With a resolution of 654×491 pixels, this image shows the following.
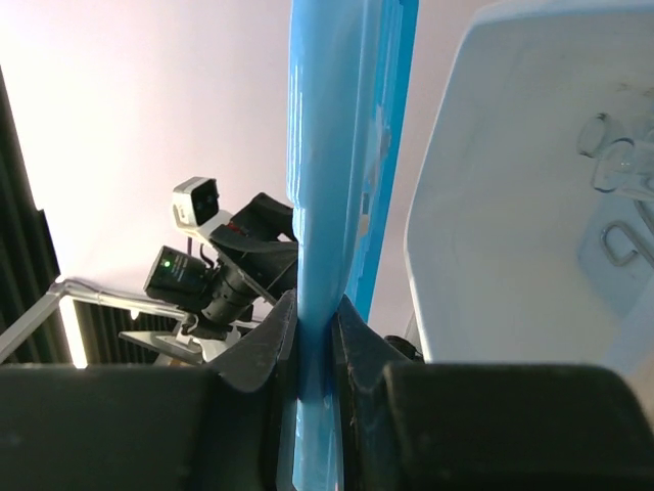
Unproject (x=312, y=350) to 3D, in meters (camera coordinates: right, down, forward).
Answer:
(-0.003, 0.028, 0.112)

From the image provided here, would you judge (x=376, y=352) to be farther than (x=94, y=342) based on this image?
No

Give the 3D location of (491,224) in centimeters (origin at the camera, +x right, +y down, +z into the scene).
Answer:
(18.1, -2.7, 42.8)

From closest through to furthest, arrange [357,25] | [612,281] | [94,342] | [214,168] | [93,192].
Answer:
[357,25] < [612,281] < [214,168] < [93,192] < [94,342]

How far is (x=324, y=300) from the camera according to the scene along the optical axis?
0.353 feet

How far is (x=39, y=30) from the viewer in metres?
0.714

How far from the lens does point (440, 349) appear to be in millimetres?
301

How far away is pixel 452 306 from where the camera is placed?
349 mm

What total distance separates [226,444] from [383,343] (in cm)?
5.5

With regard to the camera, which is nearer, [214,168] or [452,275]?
[452,275]

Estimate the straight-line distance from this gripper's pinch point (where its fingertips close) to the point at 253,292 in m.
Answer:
0.302

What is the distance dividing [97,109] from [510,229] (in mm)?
780

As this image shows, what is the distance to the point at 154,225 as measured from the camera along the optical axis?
0.917 m

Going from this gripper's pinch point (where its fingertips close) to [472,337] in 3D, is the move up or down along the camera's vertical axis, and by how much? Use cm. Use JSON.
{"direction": "down", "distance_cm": 5.3}

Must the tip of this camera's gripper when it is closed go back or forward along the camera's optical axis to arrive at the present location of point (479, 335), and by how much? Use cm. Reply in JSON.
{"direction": "forward", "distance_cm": 18.3}

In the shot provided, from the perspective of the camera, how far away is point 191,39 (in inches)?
27.65

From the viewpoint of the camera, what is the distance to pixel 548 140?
384 millimetres

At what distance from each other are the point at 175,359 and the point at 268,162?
1.564ft

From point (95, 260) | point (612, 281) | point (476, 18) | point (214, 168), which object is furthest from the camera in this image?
point (95, 260)

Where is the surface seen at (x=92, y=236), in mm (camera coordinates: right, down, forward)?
(-547, -32, 951)

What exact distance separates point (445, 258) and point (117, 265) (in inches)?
33.87

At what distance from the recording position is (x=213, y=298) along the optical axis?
46.8 centimetres

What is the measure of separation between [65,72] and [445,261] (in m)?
0.781

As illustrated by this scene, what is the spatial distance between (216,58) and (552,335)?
0.679 metres

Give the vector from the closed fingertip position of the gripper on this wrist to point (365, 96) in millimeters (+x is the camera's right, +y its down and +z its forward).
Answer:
(12, -52, -61)

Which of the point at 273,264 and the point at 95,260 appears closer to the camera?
the point at 273,264

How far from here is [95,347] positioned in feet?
9.366
